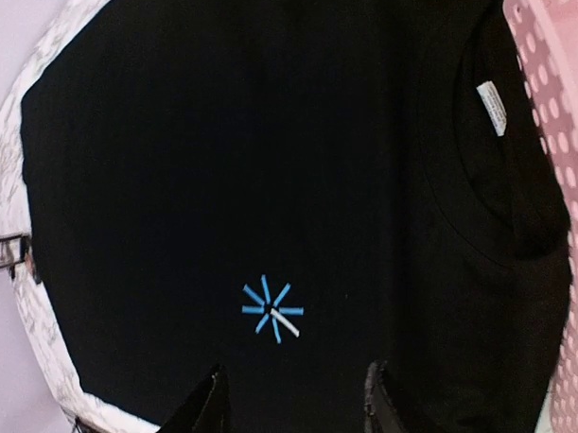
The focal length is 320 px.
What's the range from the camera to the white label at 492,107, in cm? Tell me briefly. Roughly 14.4 centimeters.
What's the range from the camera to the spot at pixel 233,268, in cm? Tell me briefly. Roughly 24.1 centimeters.
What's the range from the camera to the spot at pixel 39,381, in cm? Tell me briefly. Roughly 58.8 centimeters.
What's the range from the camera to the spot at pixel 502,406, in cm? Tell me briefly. Roughly 15.3 centimeters.
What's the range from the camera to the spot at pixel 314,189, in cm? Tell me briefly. Roughly 20.3 centimeters.
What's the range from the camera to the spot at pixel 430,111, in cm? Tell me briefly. Roughly 16.4 centimeters.
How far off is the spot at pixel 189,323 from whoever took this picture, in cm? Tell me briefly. The depth is 27.4 centimeters.
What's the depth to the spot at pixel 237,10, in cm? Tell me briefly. Maybe 20.7 centimeters.
